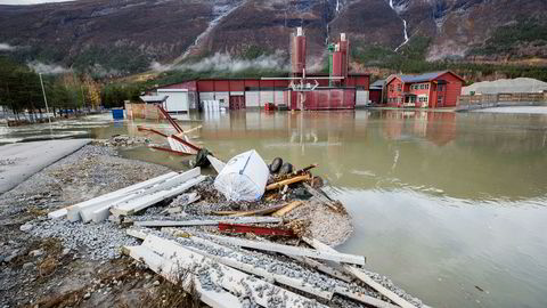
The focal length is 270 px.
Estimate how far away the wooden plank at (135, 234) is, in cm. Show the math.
Edge pixels: (126, 231), (147, 234)
Physical size ≈ 30.8 cm
Size in pixels = √((147 − 126)² + (234 − 231)²) = 21 px
Depth = focal length × physical size / size in pixels = 270 × 30.8 / 21 = 396.0 cm
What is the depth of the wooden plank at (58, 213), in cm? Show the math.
Edge pixels: (47, 217), (67, 210)
Physical size ≈ 34.8 cm
Size in pixels = √((67 − 47)² + (217 − 210)²) = 21 px
Depth = focal length × physical size / size in pixels = 270 × 34.8 / 21 = 447.4 cm
